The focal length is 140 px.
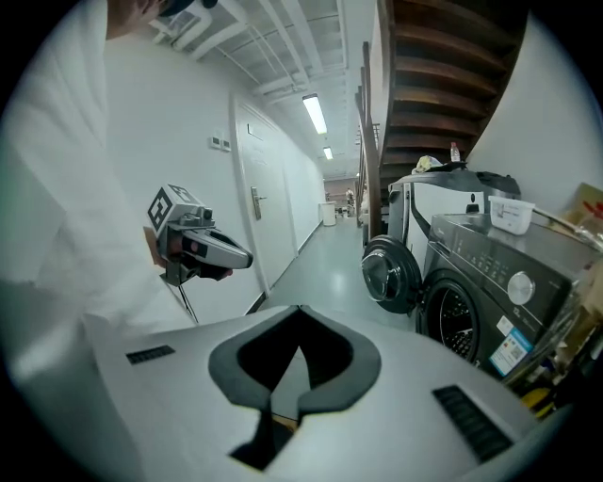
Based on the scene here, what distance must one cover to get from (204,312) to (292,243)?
5.499 ft

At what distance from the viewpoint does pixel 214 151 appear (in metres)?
0.865

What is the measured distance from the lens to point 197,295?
73.0 cm

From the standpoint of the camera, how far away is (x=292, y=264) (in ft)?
7.214

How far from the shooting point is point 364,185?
2.518m

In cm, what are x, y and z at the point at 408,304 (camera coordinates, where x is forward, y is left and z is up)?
(60.7, -56.7, -34.5)

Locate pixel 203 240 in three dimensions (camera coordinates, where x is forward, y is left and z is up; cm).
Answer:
(17.5, 13.6, -0.2)

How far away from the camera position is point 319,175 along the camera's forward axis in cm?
417.0

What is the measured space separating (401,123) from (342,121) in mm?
2080

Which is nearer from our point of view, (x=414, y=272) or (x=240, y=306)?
(x=414, y=272)

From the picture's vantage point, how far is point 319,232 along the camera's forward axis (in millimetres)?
3783

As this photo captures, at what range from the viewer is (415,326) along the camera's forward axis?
0.594 metres

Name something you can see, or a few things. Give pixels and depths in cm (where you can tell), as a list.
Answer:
- white corridor [316,252]: 254.5 cm
- wooden staircase [443,86]

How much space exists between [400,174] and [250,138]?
1906mm

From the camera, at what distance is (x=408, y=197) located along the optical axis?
0.840 m

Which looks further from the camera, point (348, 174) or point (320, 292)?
point (348, 174)

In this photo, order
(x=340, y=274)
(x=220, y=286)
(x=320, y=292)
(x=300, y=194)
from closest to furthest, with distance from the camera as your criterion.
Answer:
(x=220, y=286), (x=320, y=292), (x=340, y=274), (x=300, y=194)

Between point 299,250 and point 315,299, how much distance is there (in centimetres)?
129.4
